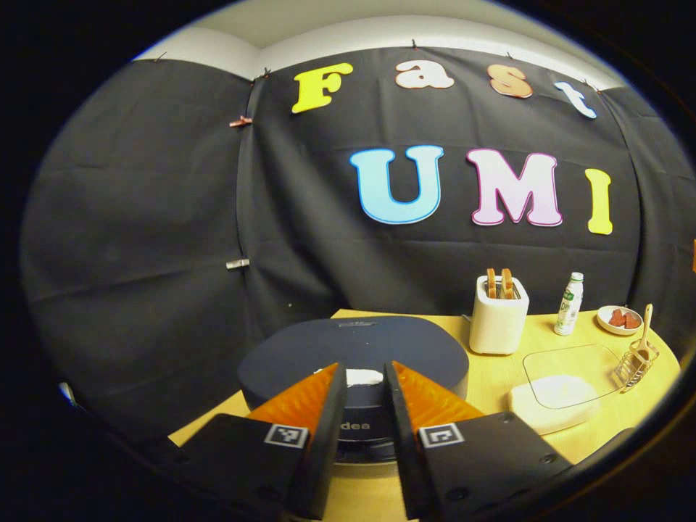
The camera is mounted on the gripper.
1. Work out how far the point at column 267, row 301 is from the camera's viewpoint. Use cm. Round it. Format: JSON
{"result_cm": 97}
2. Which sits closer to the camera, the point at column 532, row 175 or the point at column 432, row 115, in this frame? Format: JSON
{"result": "point at column 532, row 175"}
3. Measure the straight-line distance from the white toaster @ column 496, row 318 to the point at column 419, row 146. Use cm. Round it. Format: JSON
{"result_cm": 66}
